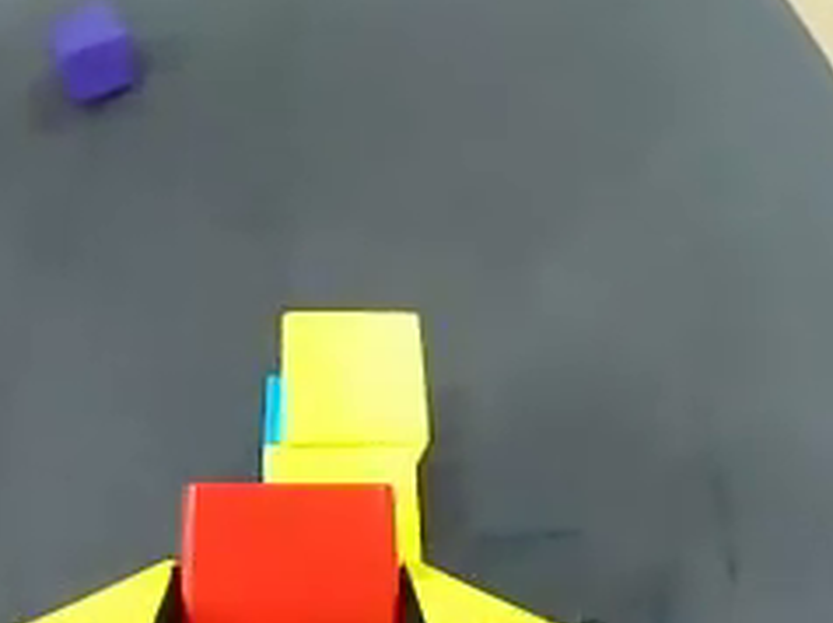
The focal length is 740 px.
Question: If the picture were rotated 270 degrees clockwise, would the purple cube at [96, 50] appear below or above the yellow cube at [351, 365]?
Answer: Below

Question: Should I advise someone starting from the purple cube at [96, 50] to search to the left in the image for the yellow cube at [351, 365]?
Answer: No

